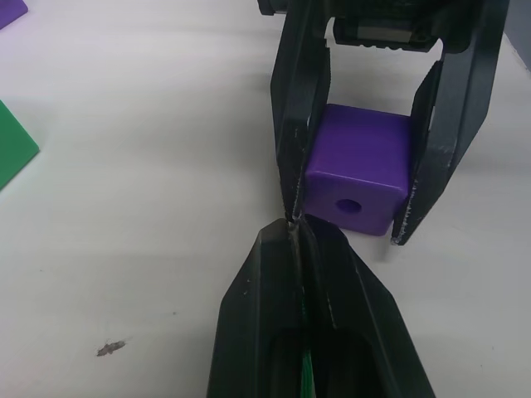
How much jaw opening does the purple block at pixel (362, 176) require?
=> 2.8 cm
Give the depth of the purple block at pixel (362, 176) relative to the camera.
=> 8.9 cm or so.
